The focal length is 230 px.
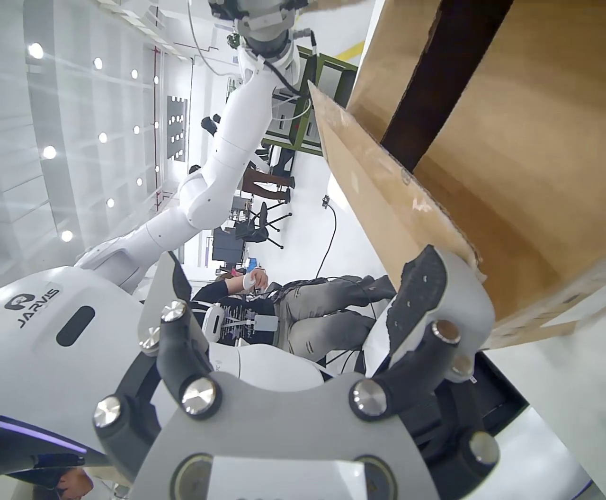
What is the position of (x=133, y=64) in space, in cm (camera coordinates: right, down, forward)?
(-442.0, -486.9, 575.6)

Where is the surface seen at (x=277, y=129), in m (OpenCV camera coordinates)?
(-0.150, -0.944, 1.869)

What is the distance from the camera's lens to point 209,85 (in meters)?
6.17

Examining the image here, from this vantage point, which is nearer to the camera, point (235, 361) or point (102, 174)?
point (235, 361)

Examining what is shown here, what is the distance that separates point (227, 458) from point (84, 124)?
7.40m

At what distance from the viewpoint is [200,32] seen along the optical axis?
18.107 feet

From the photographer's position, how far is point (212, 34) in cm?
554.1

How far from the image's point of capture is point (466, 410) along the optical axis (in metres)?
0.07

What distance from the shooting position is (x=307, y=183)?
2654 mm

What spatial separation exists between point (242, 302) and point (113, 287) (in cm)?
78.3

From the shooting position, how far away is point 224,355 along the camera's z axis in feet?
1.39

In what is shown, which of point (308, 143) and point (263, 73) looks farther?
point (308, 143)

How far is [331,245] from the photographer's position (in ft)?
6.27

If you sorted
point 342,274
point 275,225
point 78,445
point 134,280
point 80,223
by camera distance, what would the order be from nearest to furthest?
point 78,445 < point 134,280 < point 342,274 < point 275,225 < point 80,223

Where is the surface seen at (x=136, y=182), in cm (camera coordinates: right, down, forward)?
(-492.1, -185.2, 683.7)

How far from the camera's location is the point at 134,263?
1.692ft

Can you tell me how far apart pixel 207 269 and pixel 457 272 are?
716.7cm

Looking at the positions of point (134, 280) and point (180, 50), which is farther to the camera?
point (180, 50)

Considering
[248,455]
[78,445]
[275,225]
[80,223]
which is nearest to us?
[248,455]

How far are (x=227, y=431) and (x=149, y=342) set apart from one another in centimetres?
4.4

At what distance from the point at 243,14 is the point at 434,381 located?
1.163 ft

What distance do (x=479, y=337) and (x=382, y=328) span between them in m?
0.81

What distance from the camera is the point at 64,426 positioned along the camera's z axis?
24.6 cm
